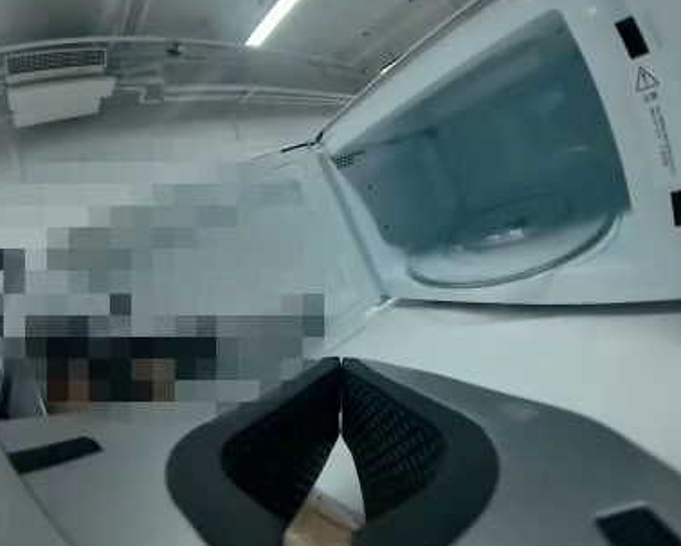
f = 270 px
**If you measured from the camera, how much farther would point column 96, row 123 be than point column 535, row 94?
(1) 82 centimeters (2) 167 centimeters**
(2) 167 centimeters

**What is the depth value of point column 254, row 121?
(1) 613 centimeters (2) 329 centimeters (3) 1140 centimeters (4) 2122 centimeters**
(2) 329 centimeters

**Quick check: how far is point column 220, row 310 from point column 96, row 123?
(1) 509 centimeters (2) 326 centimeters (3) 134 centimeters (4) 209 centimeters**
(2) 326 centimeters

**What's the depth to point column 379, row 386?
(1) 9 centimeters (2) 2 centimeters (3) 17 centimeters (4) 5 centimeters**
(1) 9 centimeters

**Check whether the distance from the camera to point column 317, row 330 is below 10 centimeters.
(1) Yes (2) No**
(2) No

